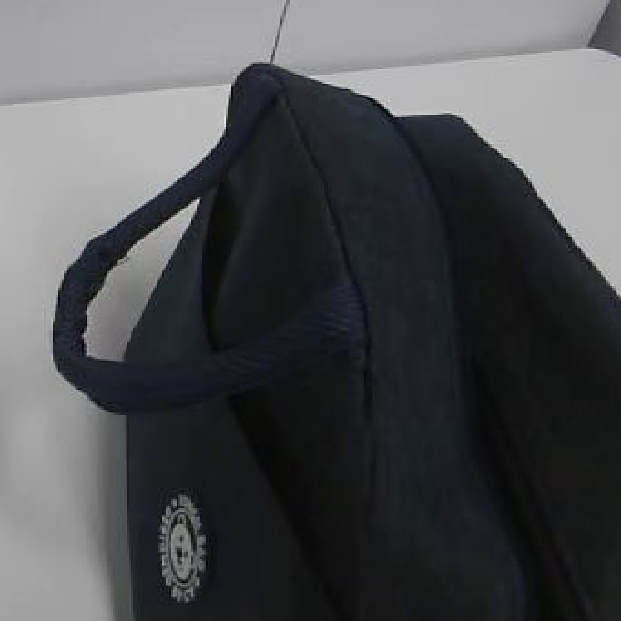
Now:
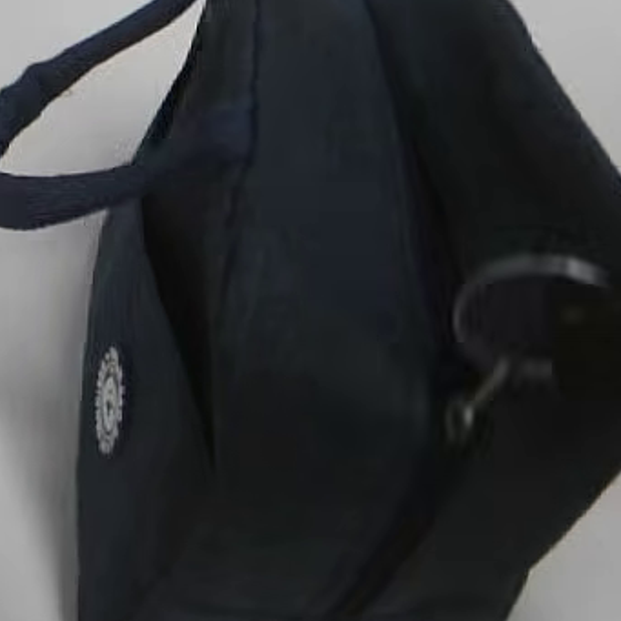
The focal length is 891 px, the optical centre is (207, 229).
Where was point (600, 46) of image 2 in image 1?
out of view
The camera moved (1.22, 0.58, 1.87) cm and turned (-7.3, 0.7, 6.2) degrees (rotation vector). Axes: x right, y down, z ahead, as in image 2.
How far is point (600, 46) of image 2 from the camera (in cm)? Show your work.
In image 1: out of view, so can't triangulate
Depth by eye ≈ 55.7 cm
